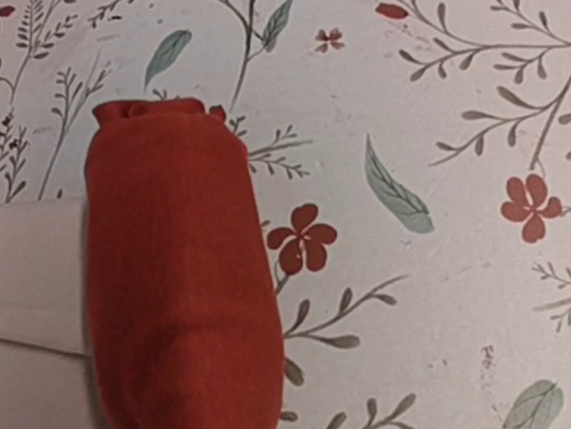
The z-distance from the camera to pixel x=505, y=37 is 14.9 cm.
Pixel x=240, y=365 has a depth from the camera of 8.5 cm.
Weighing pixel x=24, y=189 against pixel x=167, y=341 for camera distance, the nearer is pixel x=167, y=341.
